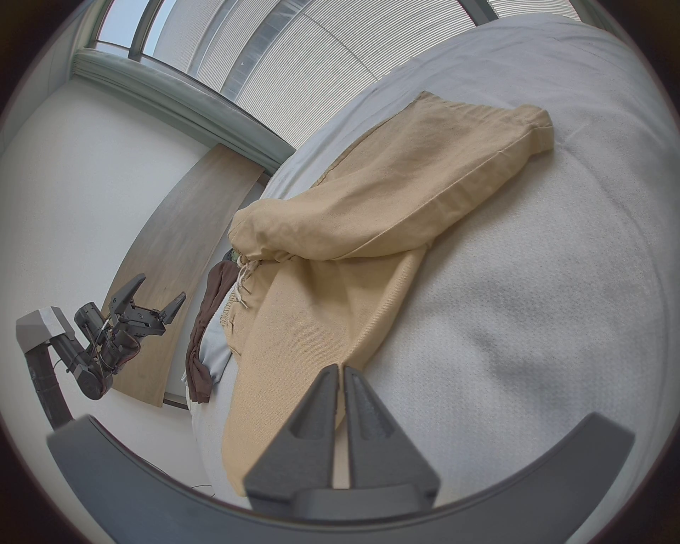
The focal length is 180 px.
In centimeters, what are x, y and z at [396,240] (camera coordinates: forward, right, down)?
(9.4, 3.0, -1.7)

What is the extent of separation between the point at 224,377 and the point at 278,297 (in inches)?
11.29

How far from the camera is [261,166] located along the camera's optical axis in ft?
3.784

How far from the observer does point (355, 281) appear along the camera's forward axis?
0.122 metres

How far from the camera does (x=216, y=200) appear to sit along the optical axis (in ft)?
2.954

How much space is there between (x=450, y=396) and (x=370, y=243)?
0.086 m

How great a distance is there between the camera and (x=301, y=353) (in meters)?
0.111

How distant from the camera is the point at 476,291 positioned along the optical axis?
78mm

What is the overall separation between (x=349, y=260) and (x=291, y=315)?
0.194 ft

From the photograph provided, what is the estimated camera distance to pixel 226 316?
1.026 ft

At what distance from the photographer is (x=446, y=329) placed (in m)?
0.082

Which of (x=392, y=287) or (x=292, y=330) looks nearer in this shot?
(x=392, y=287)

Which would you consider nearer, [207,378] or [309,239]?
[309,239]

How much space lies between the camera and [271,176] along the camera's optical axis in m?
1.212

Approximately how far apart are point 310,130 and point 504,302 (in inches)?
51.80

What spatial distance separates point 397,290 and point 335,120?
0.820 m

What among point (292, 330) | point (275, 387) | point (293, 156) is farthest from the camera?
point (293, 156)

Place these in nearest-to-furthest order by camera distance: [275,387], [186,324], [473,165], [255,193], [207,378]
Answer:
[473,165], [275,387], [207,378], [186,324], [255,193]

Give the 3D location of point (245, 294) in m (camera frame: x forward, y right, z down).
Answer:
(0.300, -0.165, 0.038)

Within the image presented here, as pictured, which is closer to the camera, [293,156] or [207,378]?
[207,378]

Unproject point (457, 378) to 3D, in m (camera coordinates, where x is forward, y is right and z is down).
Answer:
(0.068, 0.054, 0.048)

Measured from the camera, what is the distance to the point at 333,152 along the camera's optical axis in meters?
0.356

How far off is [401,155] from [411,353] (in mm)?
129
